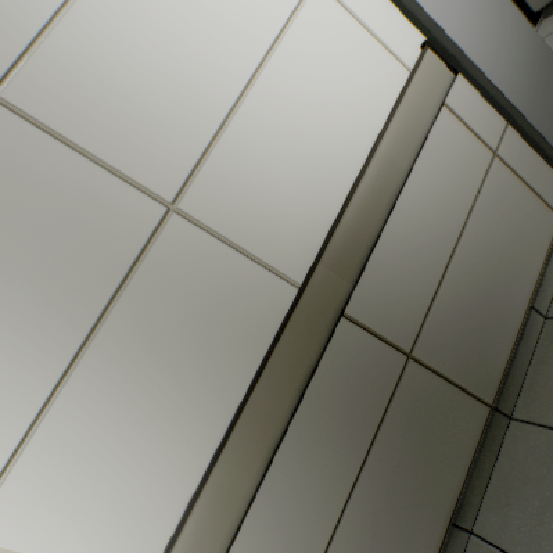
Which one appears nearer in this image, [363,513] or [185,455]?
[185,455]

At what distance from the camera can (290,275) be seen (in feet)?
4.98

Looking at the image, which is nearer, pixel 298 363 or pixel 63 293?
pixel 63 293

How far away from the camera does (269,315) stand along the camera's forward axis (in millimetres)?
1481

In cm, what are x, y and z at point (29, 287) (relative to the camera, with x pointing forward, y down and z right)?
(127, 4, -63)

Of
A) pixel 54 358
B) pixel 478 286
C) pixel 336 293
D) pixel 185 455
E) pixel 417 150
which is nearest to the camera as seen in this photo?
pixel 54 358

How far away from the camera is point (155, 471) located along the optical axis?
1322 millimetres

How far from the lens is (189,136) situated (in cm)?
145

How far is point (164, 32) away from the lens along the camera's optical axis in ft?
4.77

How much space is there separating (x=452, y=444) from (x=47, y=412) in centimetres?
142

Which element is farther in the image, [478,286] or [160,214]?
[478,286]

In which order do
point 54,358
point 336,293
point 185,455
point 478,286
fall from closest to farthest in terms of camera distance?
point 54,358 < point 185,455 < point 336,293 < point 478,286

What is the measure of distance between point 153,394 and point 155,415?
6cm

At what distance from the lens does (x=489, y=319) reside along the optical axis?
71.3 inches

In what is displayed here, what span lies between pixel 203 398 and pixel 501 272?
4.47 feet

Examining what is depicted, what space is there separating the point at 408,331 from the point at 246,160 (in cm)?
86

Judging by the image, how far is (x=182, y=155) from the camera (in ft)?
4.71

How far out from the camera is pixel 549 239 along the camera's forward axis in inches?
77.9

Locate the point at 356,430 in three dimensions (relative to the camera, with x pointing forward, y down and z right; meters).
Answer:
(1.55, 0.56, 0.30)

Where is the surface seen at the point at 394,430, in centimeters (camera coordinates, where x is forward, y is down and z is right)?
(160, 59, 45)

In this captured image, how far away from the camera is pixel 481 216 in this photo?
184 cm

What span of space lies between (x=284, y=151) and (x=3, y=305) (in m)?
0.93

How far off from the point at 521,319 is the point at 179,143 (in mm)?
1586
